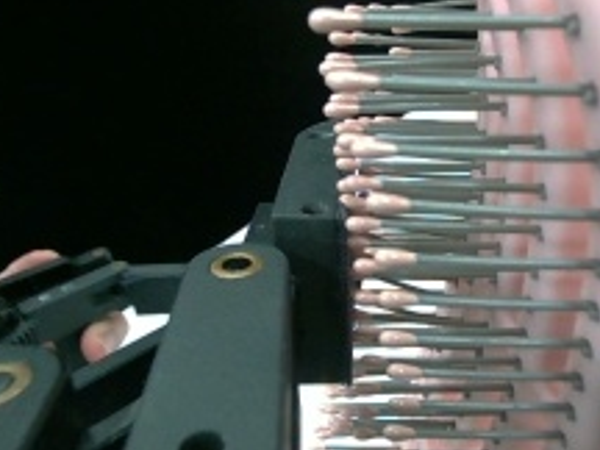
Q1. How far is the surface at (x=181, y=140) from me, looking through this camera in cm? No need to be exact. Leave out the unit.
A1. 117

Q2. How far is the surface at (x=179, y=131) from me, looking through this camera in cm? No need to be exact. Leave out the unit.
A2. 116

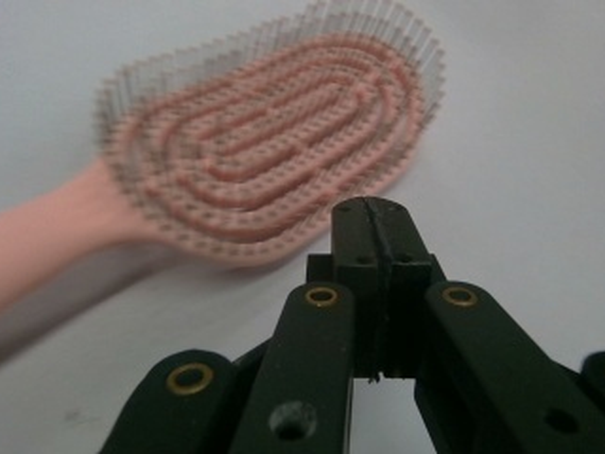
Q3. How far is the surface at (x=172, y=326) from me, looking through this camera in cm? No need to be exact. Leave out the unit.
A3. 12

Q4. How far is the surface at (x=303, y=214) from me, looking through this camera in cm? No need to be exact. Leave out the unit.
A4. 14

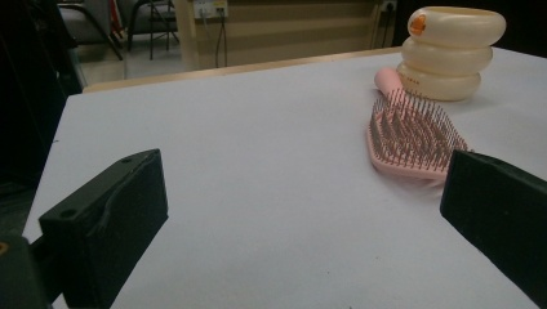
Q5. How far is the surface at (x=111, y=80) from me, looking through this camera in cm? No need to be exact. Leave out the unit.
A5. 235

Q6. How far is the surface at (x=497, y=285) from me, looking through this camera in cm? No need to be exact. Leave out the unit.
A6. 15

